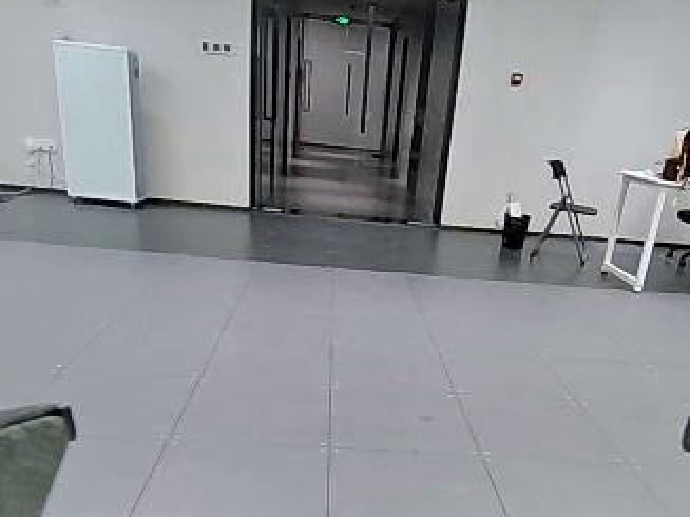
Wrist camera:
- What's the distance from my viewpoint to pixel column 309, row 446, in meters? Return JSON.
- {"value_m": 1.627}
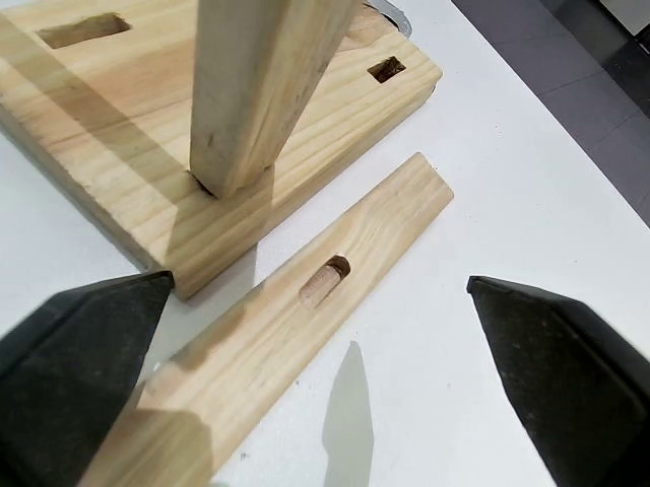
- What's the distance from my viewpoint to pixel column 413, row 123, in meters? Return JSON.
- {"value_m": 0.237}
